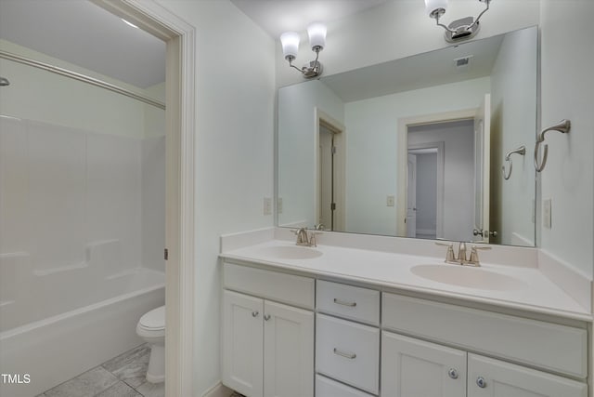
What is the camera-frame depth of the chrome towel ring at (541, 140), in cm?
99.8
